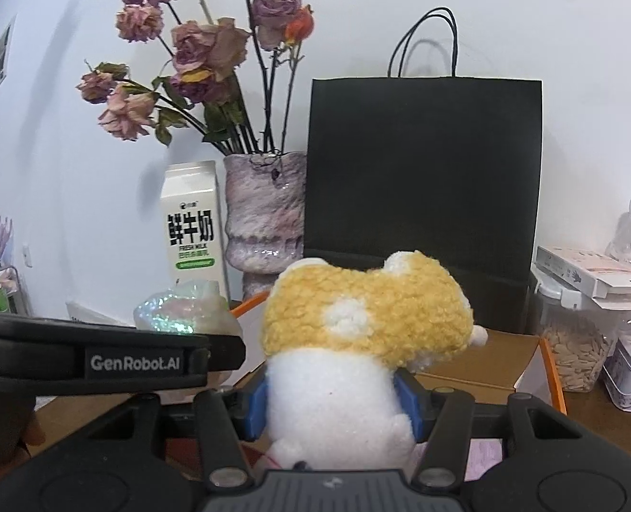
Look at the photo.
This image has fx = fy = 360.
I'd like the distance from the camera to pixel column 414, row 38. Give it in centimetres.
About 39cm.
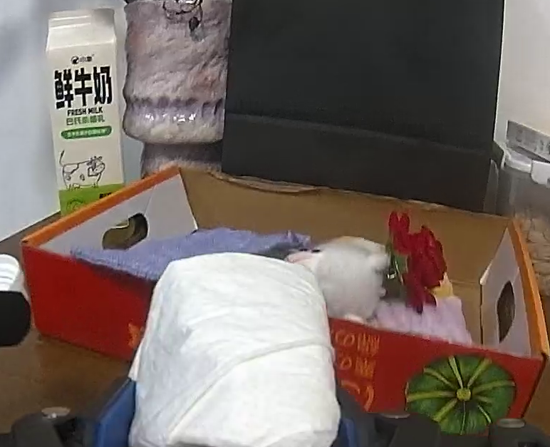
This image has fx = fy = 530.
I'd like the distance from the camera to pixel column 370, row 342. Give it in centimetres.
About 25cm.
